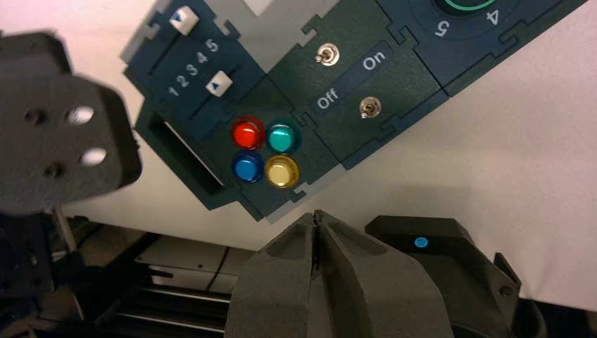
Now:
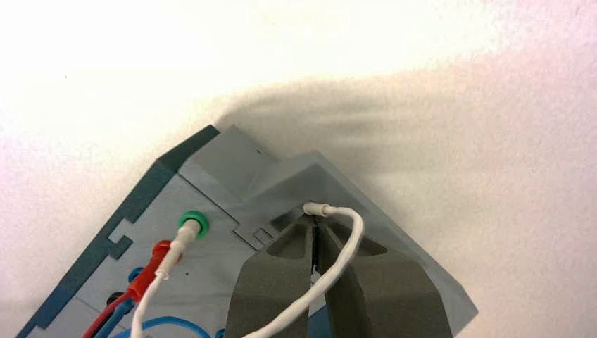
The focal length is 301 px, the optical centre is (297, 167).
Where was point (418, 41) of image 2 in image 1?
out of view
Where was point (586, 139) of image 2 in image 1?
out of view
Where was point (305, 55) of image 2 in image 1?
out of view
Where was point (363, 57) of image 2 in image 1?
out of view
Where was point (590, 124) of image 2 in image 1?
out of view
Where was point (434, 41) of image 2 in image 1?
out of view
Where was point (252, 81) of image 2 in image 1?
out of view
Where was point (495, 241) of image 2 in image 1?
out of view
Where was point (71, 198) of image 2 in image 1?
out of view
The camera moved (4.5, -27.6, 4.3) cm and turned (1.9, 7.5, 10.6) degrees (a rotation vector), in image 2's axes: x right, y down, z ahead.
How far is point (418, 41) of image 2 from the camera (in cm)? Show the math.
Match in image 1: out of view, so can't triangulate
Depth by eye ~ 17.8 cm
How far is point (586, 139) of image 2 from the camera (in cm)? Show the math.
Match in image 1: out of view, so can't triangulate
Depth by eye ~ 19.3 cm
